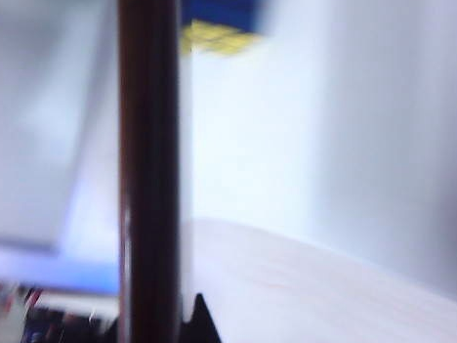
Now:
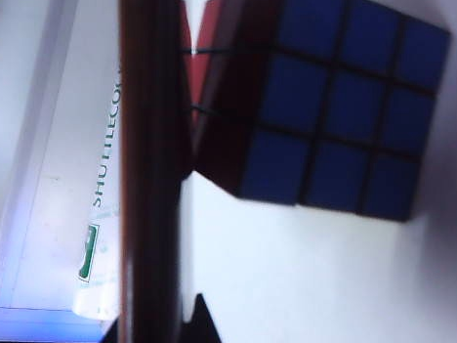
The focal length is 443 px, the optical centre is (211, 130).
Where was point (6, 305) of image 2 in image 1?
[70, 257]
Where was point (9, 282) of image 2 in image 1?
[72, 239]
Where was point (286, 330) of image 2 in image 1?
[232, 130]
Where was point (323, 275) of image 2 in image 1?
[245, 90]
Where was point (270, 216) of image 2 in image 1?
[228, 85]
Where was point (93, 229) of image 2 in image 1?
hidden
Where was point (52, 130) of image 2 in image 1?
[104, 120]
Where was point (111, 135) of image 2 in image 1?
hidden
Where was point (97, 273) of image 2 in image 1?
hidden
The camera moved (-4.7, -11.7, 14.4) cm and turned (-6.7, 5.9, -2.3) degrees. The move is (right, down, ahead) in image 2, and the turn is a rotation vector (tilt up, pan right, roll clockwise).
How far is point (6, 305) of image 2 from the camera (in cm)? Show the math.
Same point in image 1: (70, 257)
Lens distortion: small
With the camera's turn undone = (70, 257) rotated by (6.7, -5.9, 2.3) degrees = (18, 200)
Disparity in y = 200 − 305 = -105 px
Pixels from centre = 200 − 130 = 70 px
Depth = (focal length × move down − pixels from centre × move ahead) ÷ disparity = (443 × (-11.7) − 70 × 14.4) ÷ (-105) = (-5183.1 − 1008) ÷ (-105) = -6191.1 ÷ (-105) = 59.0 cm
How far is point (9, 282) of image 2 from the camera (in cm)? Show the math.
Same point in image 1: (72, 239)
Lens distortion: small
With the camera's turn undone = (72, 239) rotated by (6.7, -5.9, 2.3) degrees = (20, 182)
Disparity in y = 182 − 282 = -100 px
Pixels from centre = 182 − 130 = 52 px
Depth = (focal length × move down − pixels from centre × move ahead) ÷ disparity = (443 × (-11.7) − 52 × 14.4) ÷ (-100) = (-5183.1 − 748.8) ÷ (-100) = -5931.9 ÷ (-100) = 59.3 cm
